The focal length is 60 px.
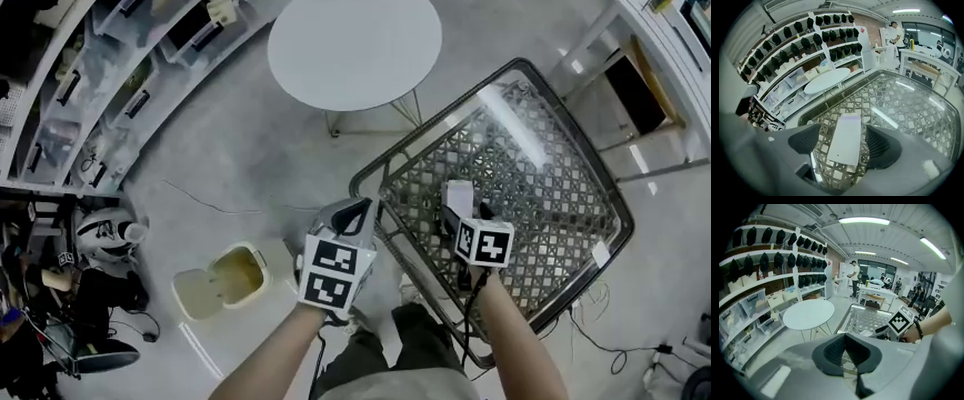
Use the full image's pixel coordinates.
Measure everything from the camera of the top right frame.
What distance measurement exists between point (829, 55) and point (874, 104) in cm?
129.3

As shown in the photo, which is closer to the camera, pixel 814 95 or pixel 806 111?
pixel 806 111

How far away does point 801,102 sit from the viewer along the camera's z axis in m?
1.209

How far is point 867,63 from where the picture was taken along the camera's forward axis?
165.5cm

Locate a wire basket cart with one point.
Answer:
[906, 103]

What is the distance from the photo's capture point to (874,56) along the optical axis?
67.22 inches

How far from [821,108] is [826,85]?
7.68 inches

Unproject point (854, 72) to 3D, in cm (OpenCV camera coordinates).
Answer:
(34.8, -76.6, 166.9)

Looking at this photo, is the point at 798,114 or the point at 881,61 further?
the point at 881,61

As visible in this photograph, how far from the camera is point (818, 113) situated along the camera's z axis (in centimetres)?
27.4

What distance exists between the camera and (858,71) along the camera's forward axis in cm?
165.1

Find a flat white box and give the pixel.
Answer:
(846, 140)

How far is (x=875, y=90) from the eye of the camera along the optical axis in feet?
0.837

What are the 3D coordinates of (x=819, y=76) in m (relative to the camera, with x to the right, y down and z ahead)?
(-0.295, -0.260, 0.684)

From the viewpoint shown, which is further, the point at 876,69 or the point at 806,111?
the point at 876,69

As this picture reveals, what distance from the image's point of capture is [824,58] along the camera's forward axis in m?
1.462

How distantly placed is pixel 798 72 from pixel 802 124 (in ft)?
3.541

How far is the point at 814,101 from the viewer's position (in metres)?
1.441

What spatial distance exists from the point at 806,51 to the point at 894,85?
195.4 cm
